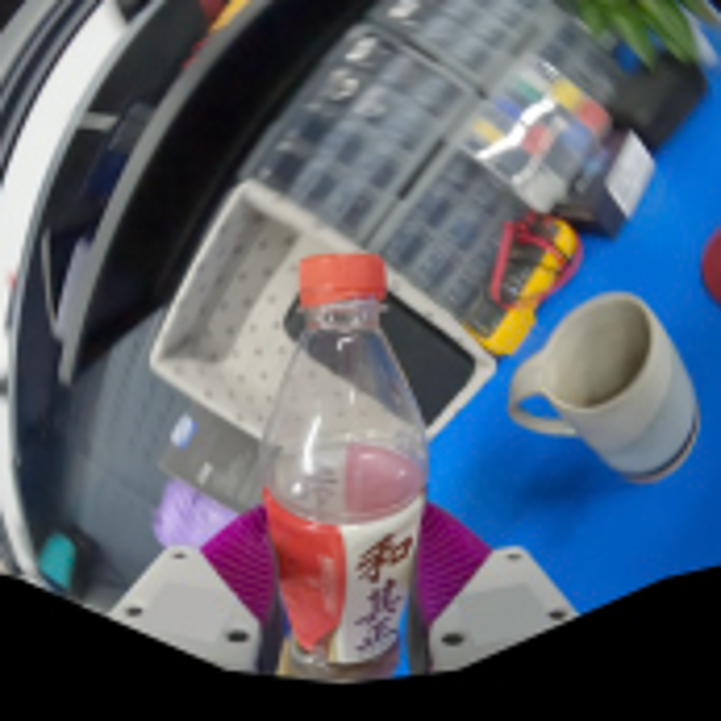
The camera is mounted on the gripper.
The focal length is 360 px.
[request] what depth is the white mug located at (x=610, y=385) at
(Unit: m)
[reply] The camera is 0.194 m from the white mug located at (x=610, y=385).
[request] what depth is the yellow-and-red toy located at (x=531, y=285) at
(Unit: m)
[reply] The camera is 0.357 m from the yellow-and-red toy located at (x=531, y=285).
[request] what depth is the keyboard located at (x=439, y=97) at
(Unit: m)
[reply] The camera is 0.357 m from the keyboard located at (x=439, y=97).
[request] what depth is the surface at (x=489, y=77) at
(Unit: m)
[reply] The camera is 0.338 m from the surface at (x=489, y=77).
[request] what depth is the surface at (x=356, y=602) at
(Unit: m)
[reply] The camera is 0.105 m from the surface at (x=356, y=602).
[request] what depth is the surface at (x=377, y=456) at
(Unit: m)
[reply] The camera is 0.097 m from the surface at (x=377, y=456).
